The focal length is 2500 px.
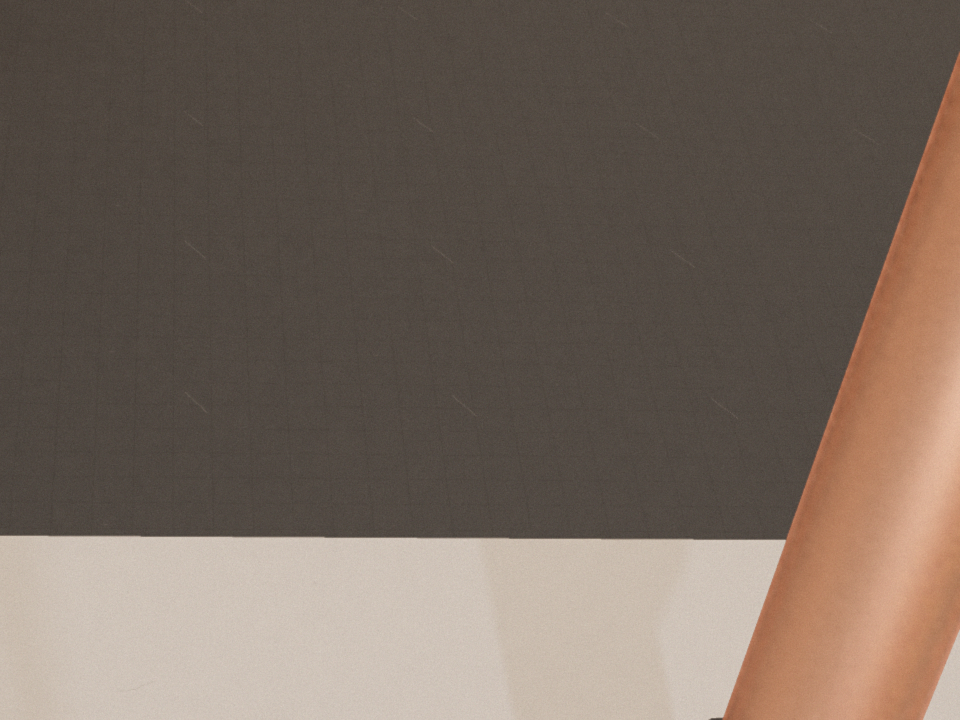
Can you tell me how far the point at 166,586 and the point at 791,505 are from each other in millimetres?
1286

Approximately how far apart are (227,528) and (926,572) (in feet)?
4.97

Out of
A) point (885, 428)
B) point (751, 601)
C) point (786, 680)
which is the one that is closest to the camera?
point (885, 428)

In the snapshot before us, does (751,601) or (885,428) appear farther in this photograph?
(751,601)

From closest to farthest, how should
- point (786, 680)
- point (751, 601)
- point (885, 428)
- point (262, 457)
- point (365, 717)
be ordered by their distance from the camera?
point (885, 428) → point (786, 680) → point (365, 717) → point (751, 601) → point (262, 457)

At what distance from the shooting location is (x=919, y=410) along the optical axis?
54.5cm

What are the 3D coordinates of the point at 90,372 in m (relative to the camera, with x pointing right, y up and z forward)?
(-0.342, -0.011, 2.196)

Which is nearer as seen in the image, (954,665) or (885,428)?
(885,428)

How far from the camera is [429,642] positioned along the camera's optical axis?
2.941ft

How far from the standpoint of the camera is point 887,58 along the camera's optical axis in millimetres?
2781

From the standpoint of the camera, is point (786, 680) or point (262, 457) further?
point (262, 457)

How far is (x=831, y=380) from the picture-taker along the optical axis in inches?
89.98

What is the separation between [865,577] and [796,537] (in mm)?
22

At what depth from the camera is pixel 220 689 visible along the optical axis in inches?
34.17

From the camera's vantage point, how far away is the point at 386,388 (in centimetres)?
221.6

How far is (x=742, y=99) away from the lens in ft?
8.79

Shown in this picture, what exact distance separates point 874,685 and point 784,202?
196.8 cm

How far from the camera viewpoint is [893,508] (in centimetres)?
55.7

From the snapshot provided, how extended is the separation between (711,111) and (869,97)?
0.18 m

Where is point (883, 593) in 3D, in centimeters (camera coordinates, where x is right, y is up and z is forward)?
(9.2, -5.3, 56.7)

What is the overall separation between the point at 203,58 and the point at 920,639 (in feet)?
7.04

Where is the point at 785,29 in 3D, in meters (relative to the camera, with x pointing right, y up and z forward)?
(0.344, 0.372, 2.814)

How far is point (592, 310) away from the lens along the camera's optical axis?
234.0 centimetres
